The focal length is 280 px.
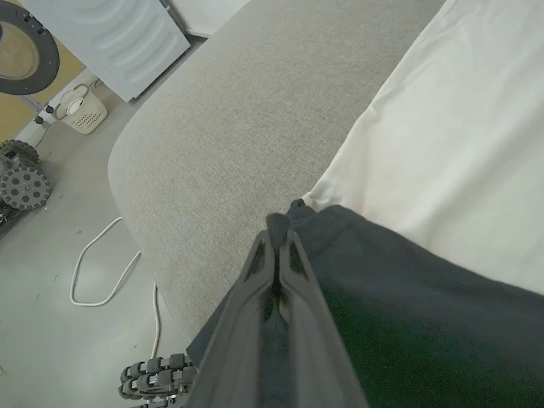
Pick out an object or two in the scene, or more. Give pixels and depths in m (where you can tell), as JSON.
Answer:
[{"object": "white cable", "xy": [93, 304]}, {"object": "small basket", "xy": [80, 111], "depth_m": 1.580}]

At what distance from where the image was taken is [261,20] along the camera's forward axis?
0.388m

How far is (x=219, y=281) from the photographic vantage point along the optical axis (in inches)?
7.63

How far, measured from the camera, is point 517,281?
0.395ft

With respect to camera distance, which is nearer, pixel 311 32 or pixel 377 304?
pixel 377 304

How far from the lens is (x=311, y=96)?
0.785ft

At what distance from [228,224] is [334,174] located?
0.086 meters

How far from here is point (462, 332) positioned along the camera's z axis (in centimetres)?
11.7

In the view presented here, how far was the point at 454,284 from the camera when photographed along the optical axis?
126 millimetres

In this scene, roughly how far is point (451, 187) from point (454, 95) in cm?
7.2

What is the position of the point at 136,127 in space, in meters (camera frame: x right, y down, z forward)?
(-0.182, -0.102, 0.376)

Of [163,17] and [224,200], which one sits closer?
[224,200]

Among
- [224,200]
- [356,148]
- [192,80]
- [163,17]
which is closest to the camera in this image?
[356,148]

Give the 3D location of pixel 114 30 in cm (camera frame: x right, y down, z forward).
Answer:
(-72.0, -79.0, 125.8)

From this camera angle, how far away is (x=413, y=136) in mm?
176

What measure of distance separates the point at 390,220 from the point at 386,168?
0.037 m

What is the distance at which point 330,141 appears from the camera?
0.662ft

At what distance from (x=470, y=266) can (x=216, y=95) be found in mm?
284
